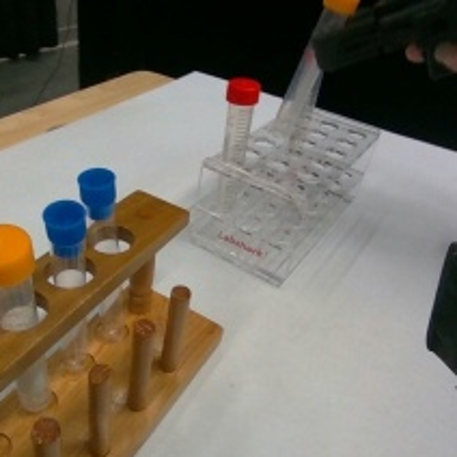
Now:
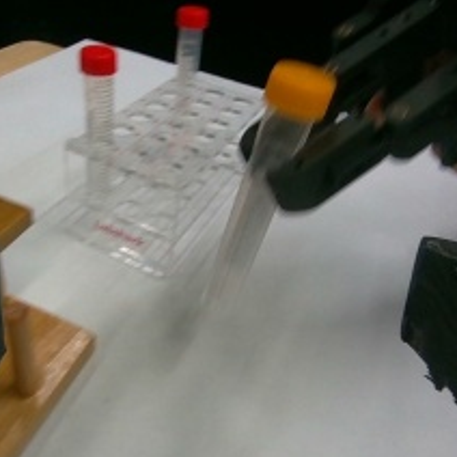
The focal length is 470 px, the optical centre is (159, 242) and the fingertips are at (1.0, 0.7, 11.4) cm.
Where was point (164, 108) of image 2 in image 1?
[285, 136]
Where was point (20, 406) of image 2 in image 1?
[164, 378]
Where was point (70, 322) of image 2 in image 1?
[200, 314]
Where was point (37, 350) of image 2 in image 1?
[184, 331]
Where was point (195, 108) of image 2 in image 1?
[312, 138]
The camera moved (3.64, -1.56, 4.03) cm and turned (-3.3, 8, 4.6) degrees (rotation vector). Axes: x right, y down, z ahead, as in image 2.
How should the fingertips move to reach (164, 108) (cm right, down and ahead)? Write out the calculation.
Same point in image 1: (285, 136)
Lens distortion: small
Without the rotation = (285, 136) rotated by (3.3, -8, -4.6) degrees = (208, 103)
Shift in x = 208 - 164 = 44 px
Pixels from centre = 208 - 159 = 49 px
Depth = (focal length * move right - pixels from centre * move ahead) / shift = (470 * 3.64 - 49 * 4.03) / 44 = (1710.8 - 197.47) / 44 = 1513.33 / 44 = 34.4 cm
Right of the camera = (x - centre x) * depth / focal length = (164 - 159) * 34.4 / 470 = 0.4 cm
Down from the camera = (y - centre y) * depth / focal length = (108 - 242) * 34.4 / 470 = -9.8 cm
From the fingertips = (right, down, depth) - fingertips = (0.4, -9.8, 34.4) - (1.0, 0.7, 11.4) = (-0.6, -10.5, 23.0) cm
If I closed now, would that point be between the fingertips? no
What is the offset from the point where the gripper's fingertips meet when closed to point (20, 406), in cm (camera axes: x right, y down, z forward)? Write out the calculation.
Same point in image 1: (164, 378)
Lens distortion: small
Without the rotation = (164, 378) rotated by (3.3, -8, -4.6) degrees = (108, 352)
Shift in x = 108 - 20 = 88 px
Pixels from centre = 108 - 159 = -51 px
Depth = (focal length * move right - pixels from centre * move ahead) / shift = (470 * 3.64 - (-51) * 4.03) / 88 = (1710.8 - (-205.53)) / 88 = 1916.33 / 88 = 21.8 cm
Right of the camera = (x - centre x) * depth / focal length = (20 - 159) * 21.8 / 470 = -6.4 cm
Down from the camera = (y - centre y) * depth / focal length = (406 - 242) * 21.8 / 470 = 7.6 cm
From the fingertips = (right, down, depth) - fingertips = (-6.4, 7.6, 21.8) - (1.0, 0.7, 11.4) = (-7.4, 6.9, 10.4) cm
If I closed now, would that point be between the fingertips? no
